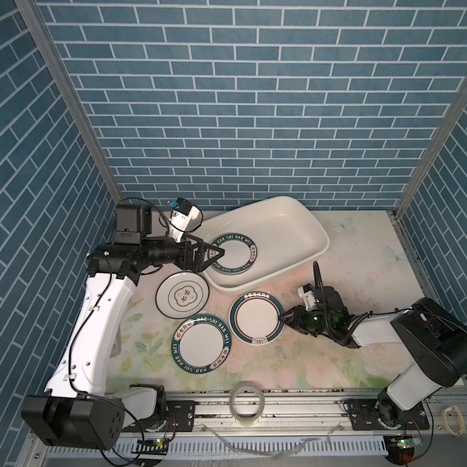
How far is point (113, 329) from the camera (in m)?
0.449
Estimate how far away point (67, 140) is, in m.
0.886
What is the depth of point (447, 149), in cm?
97.9
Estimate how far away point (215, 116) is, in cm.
94.3
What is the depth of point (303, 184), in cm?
116.4
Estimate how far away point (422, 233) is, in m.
1.119
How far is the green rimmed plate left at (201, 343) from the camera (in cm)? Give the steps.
Edges: (180, 322), (222, 364)
True size ≈ 18.0 cm
Size in the image = √((222 − 180)² + (364 − 322)²) = 59 px
Focal length ≈ 290 px
Depth = focal length × true size / size in the image = 290 × 18.0 / 59 = 88.5 cm
